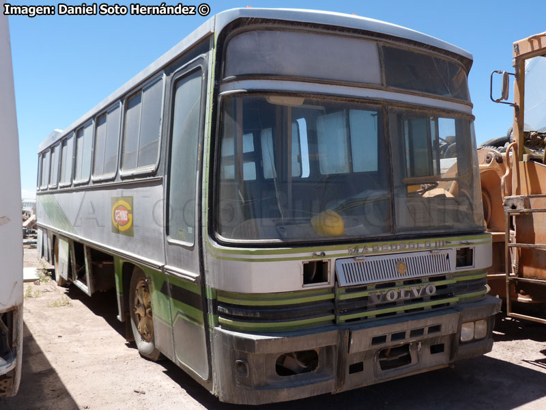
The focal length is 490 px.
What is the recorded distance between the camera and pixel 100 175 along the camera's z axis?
664 centimetres

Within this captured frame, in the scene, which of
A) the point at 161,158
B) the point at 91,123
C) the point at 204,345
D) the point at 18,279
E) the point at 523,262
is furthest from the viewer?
the point at 91,123

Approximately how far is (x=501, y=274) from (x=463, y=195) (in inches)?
83.8

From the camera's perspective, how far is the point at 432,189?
13.8 ft

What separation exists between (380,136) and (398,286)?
1.19m

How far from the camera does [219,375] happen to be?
3.54 metres

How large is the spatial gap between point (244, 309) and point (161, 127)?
2.04 metres

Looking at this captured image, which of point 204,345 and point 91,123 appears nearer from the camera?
point 204,345

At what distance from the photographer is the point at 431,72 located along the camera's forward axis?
14.1 feet

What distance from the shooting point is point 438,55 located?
14.2 ft

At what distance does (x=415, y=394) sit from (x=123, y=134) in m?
4.22

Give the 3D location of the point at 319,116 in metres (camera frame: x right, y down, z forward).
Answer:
(0.35, -0.66, 3.67)

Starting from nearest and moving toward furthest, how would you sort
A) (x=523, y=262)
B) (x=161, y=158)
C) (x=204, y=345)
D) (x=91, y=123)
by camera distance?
(x=204, y=345) < (x=161, y=158) < (x=523, y=262) < (x=91, y=123)

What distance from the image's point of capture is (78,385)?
4797mm

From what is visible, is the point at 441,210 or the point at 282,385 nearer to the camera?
the point at 282,385

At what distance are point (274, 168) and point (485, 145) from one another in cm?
674

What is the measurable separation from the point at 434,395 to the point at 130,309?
3.36 m

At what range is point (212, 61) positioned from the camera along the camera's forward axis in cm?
366

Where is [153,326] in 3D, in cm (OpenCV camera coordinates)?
(-124, 126, 508)

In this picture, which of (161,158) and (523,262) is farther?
(523,262)

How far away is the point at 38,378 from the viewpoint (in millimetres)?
4996

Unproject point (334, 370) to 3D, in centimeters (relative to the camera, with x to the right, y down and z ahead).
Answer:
(44, 119, 356)

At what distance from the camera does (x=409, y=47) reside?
4.13 meters
